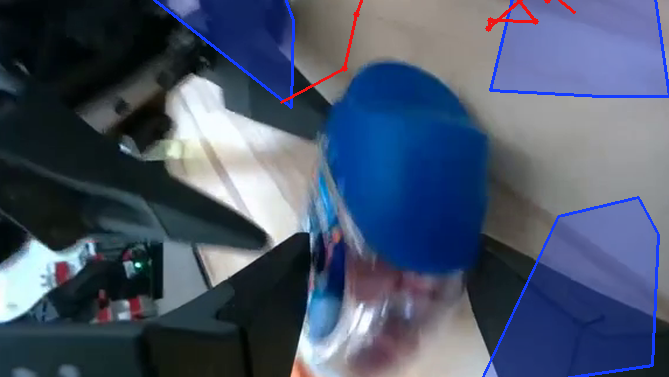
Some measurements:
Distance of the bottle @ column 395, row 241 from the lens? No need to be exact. 9 centimeters.
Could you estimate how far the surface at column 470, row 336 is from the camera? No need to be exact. 12 centimeters.
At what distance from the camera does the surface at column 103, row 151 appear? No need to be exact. 12 centimeters.
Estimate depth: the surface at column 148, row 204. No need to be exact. 12 centimeters.
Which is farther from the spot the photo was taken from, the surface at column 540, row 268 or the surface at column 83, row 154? The surface at column 83, row 154.
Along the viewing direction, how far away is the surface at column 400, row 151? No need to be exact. 9 centimeters.
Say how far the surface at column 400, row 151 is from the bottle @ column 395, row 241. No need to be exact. 2 centimeters.
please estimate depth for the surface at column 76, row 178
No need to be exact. 11 centimeters.
